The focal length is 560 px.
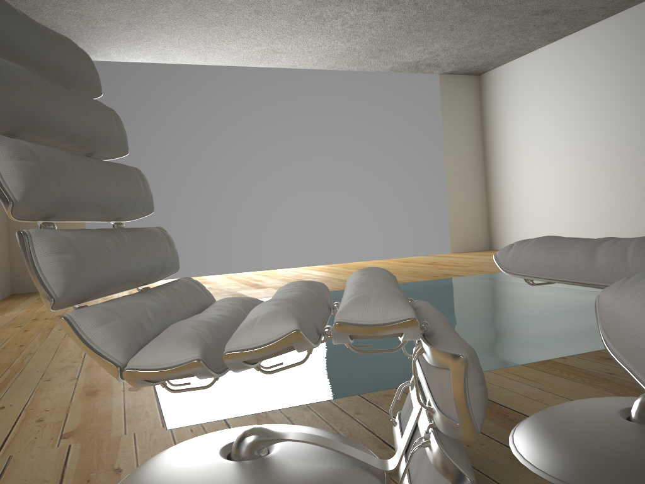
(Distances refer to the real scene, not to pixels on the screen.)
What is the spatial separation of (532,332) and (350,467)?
1.49 m

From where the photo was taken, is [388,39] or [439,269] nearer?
[439,269]

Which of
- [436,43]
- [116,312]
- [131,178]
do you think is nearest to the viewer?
[116,312]

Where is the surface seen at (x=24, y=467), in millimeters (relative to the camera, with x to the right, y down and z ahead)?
(-663, 540, 1243)

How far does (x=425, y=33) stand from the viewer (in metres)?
5.91

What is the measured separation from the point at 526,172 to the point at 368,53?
8.27 ft

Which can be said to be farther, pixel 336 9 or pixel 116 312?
pixel 336 9

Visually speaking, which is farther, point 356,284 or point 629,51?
point 629,51

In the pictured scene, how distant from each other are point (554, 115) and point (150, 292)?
6.45 meters

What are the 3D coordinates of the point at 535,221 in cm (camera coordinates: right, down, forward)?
(266, -5, 697)

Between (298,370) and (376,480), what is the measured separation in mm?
907

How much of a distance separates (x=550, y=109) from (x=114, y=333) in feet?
22.0

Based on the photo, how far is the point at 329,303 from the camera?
4.10 feet

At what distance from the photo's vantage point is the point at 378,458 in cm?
110

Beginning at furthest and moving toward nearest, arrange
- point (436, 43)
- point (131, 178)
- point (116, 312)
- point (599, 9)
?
point (436, 43) → point (599, 9) → point (131, 178) → point (116, 312)

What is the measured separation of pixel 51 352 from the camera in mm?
2534

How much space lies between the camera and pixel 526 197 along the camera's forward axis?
7100 mm

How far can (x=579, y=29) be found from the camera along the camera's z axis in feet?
20.0

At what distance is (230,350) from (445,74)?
741cm

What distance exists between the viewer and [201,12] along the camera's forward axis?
4961mm

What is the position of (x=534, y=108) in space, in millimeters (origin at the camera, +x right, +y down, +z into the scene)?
(2608, -1441, 6870)

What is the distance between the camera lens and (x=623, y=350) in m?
0.50

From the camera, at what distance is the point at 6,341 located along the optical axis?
9.57ft
